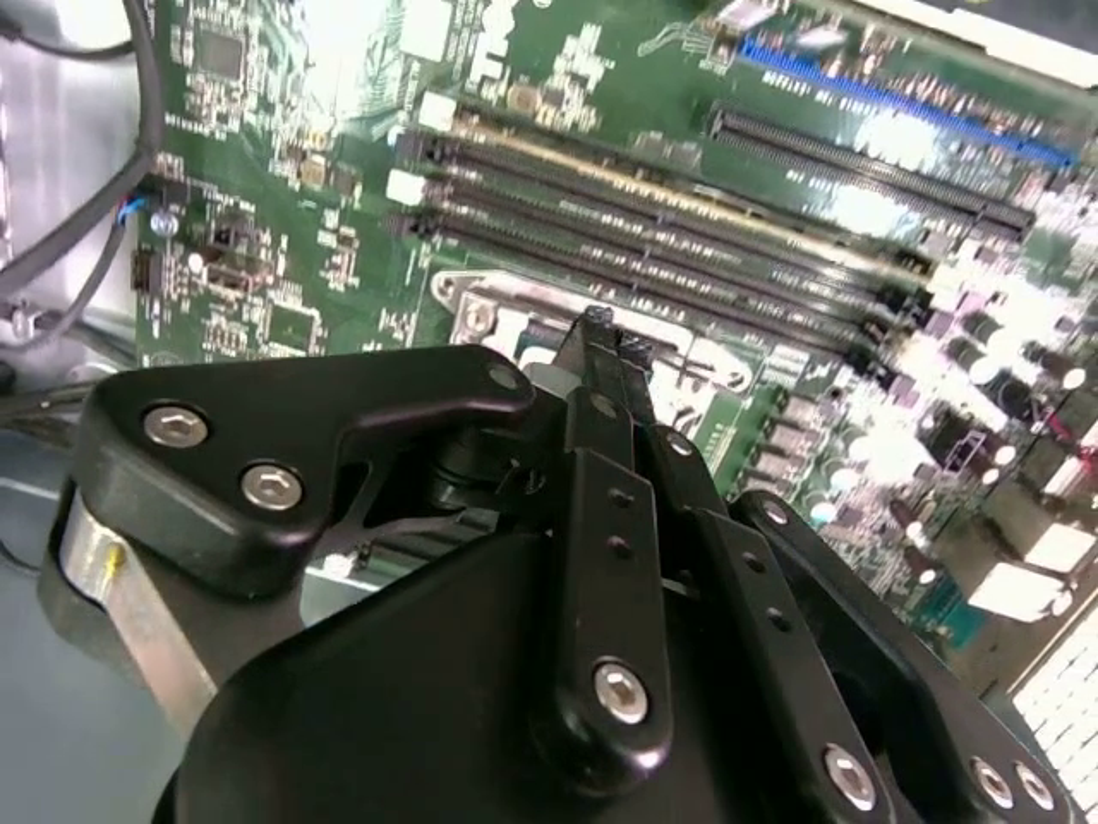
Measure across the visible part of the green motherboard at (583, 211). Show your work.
True size ≈ 27.0 cm
Edges: (164, 75), (1048, 363)
Size in the image = √((1048 - 164)² + (363 - 75)²) = 930 px
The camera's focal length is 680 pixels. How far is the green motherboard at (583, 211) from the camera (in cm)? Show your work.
Depth = focal length × true size / size in the image = 680 × 27.0 / 930 = 19.7 cm
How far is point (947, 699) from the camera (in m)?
0.088
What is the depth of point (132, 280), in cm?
21.0
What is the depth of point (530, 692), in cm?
6.6
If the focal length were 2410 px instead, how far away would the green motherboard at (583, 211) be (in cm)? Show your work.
Depth = focal length × true size / size in the image = 2410 × 27.0 / 930 = 70.0 cm
